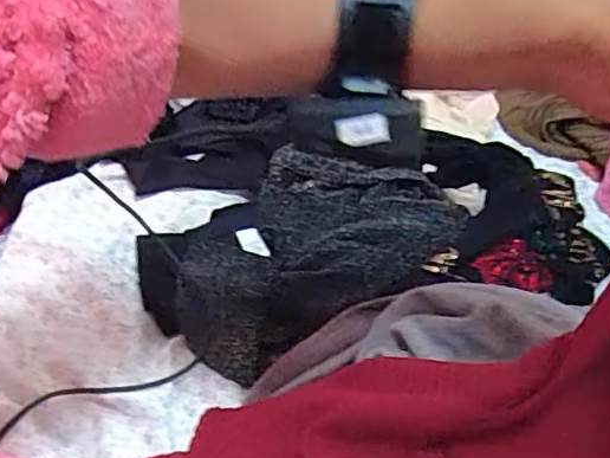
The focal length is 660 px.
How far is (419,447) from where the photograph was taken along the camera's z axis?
42.3 centimetres

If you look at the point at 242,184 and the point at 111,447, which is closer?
the point at 111,447

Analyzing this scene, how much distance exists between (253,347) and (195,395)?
0.067 metres

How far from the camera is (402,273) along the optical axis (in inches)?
22.78

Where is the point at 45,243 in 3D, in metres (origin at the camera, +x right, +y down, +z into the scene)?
(-0.258, 0.015, 0.652)

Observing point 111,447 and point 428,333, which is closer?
point 428,333

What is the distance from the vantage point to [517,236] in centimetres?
64.2

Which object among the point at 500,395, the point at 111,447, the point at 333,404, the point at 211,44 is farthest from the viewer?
the point at 111,447

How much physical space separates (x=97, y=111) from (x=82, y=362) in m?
0.349

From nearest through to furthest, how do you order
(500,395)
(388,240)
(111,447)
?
1. (500,395)
2. (111,447)
3. (388,240)

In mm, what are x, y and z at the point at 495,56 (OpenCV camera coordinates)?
(96, -86, 336)

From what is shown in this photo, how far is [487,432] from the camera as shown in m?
0.408

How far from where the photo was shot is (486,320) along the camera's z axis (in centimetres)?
47.3

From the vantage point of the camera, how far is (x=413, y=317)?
19.86 inches

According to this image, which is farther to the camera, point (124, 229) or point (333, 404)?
point (124, 229)

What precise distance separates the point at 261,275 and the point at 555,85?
0.344 metres

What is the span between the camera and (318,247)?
61.4 cm

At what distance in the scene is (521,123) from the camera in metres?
0.865

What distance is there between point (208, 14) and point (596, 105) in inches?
7.88

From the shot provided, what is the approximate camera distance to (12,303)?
2.055ft

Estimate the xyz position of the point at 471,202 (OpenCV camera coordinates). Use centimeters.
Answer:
(16.3, -2.5, 65.4)

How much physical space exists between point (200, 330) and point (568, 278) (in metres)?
0.363

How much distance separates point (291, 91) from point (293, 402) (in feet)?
0.808
